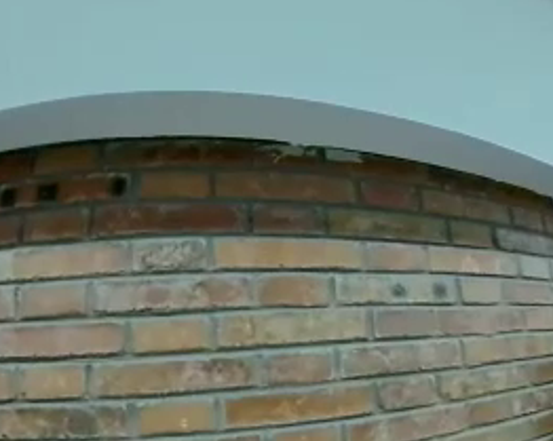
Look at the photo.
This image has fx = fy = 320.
Question: Depth of point (159, 129) minus depth of point (148, 401)? (in cm) Tell me briefly.
Answer: by 9.8 cm

Question: Okay, how far behind point (123, 326) does point (535, 201) sit? (in cm) Tell me briefly.
Answer: Around 22.5 cm deeper.

Question: Report the depth value at point (229, 60). (in cm) Answer in a sentence.
Answer: It's roughly 43.4 cm from the lens.

Question: Guess how far point (41, 273) is from the lens. (in cm) Tell me briefly.
Answer: Roughly 42.7 cm.

Question: Work out how far point (454, 351) is from the camera's viewpoint. (in cm) Tell me briefly.
Answer: Approximately 45.8 cm.

Question: Measure how far point (159, 129) and point (123, 326) are from each other. (in cm) Answer in a sentence.
Answer: They're about 27.4 cm apart.

Question: Tell me how far it is between point (41, 273) and point (535, 201). (in cm) Answer in a sentence.
Answer: It's about 97.1 cm.

